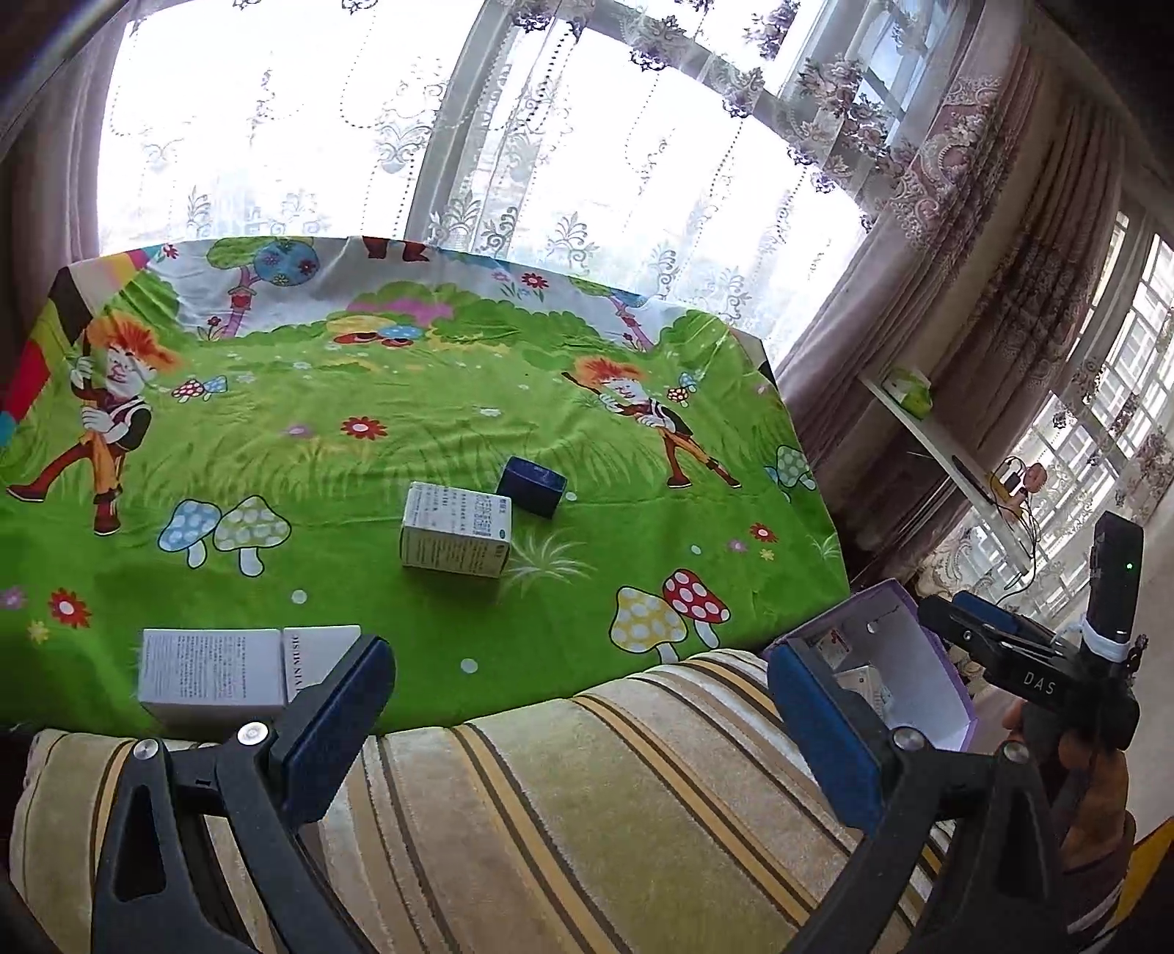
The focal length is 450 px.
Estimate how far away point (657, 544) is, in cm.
38.4
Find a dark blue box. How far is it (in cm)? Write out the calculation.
Pixel: (536, 488)
Opposite edges: (502, 474), (560, 499)
Span in the image = sqrt((560 - 502)**2 + (499 - 474)**2) = 63 px
Actual span ~ 4.9 cm
Distance = focal length * actual span / span in the image = 450 * 4.9 / 63 = 35.0 cm
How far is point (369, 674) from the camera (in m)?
0.095
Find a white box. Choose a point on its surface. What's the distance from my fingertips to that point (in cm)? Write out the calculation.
Where the fingertips would meet: at (578, 625), depth ~ 13.1 cm
White box: at (454, 531), depth ~ 26.8 cm
Forward = object depth - fingertip depth = 26.8 - 13.1 = 13.7 cm
Right of the fingertips ~ -7.5 cm
Down from the fingertips ~ -2.0 cm
Distance = sqrt(forward**2 + right**2 + down**2) = sqrt(13.7**2 + (-7.5)**2 + (-2.0)**2) = 15.7 cm
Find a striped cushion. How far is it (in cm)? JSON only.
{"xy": [650, 809], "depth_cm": 14.8}
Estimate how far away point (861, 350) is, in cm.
92.1
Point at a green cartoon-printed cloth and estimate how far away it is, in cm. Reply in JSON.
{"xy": [221, 419], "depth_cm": 30.0}
